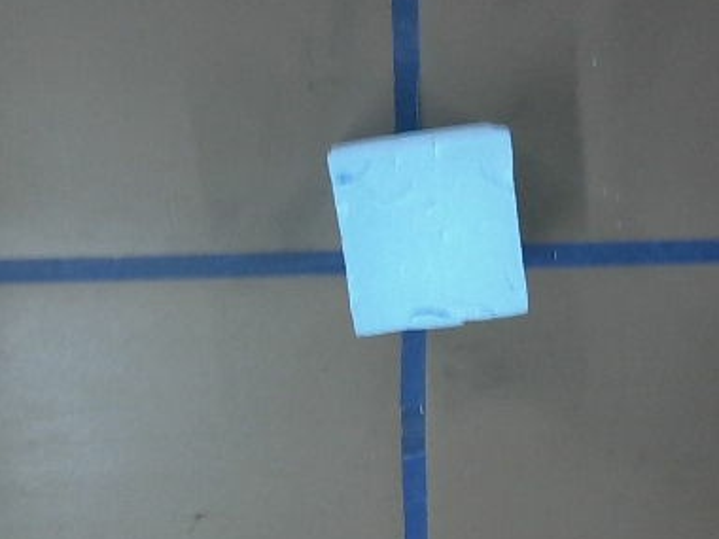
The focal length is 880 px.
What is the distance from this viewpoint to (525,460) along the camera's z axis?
36.8cm

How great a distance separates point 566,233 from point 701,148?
6.0cm

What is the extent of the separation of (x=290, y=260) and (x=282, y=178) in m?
0.032

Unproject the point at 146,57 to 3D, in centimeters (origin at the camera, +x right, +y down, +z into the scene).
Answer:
(-7.9, -7.9, 33.5)

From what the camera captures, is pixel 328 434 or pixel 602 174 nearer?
pixel 602 174

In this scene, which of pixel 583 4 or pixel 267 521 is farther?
pixel 267 521

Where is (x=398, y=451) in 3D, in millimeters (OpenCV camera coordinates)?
(16, 77, 368)

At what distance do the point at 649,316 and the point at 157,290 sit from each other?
19.9cm

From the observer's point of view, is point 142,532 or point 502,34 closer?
point 502,34

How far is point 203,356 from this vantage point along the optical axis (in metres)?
0.361

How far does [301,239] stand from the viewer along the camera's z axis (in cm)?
34.9

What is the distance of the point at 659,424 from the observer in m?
0.363

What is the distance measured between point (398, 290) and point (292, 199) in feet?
0.242

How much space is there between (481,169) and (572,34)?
8.2 cm

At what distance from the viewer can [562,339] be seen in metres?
0.356

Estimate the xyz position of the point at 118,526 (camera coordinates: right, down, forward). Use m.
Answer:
(-0.103, 0.111, 0.378)

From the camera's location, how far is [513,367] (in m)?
0.359

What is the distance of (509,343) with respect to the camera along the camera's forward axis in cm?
35.7

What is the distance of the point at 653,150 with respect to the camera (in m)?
0.338

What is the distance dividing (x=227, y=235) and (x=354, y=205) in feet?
0.261

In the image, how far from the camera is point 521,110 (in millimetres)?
336
